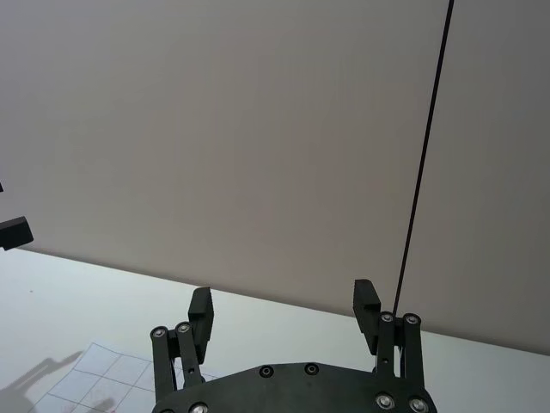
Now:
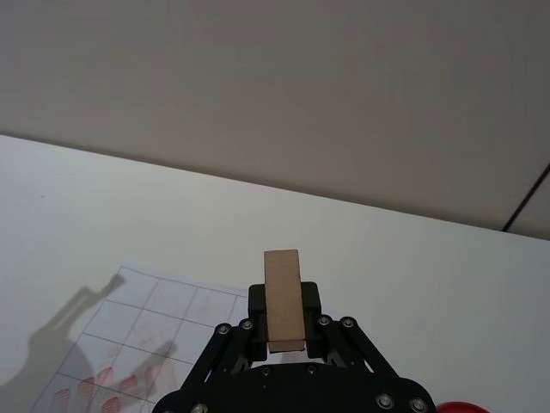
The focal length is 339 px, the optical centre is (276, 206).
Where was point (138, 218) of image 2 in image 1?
[115, 309]
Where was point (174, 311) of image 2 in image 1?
[127, 378]
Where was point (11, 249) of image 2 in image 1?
out of view
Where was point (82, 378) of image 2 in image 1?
out of view
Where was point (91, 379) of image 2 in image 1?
out of view
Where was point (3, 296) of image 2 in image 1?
out of view
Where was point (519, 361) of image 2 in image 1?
out of view
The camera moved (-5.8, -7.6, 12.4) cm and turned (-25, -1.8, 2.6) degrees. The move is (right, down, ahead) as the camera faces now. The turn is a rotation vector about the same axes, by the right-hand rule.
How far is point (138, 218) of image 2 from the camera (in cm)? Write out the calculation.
In image 1: (115, 309)
Lens distortion: small
Without the rotation = (115, 309) rotated by (25, 1.8, -2.6) degrees = (135, 164)
Parallax in y = 164 - 218 = -54 px
Pixels from centre = 164 - 206 = -42 px
Depth = (focal length * move down - pixels from centre * move ahead) / parallax = (339 * (-7.6) - (-42) * 12.4) / (-54) = (-2576.4 - (-520.8)) / (-54) = -2055.6 / (-54) = 38.1 cm
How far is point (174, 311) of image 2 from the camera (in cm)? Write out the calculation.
In image 1: (127, 378)
Lens distortion: small
Without the rotation = (127, 378) rotated by (25, 1.8, -2.6) degrees = (159, 222)
Parallax in y = 222 - 311 = -89 px
Pixels from centre = 222 - 206 = 16 px
Depth = (focal length * move down - pixels from centre * move ahead) / parallax = (339 * (-7.6) - 16 * 12.4) / (-89) = (-2576.4 - 198.4) / (-89) = -2774.8 / (-89) = 31.2 cm
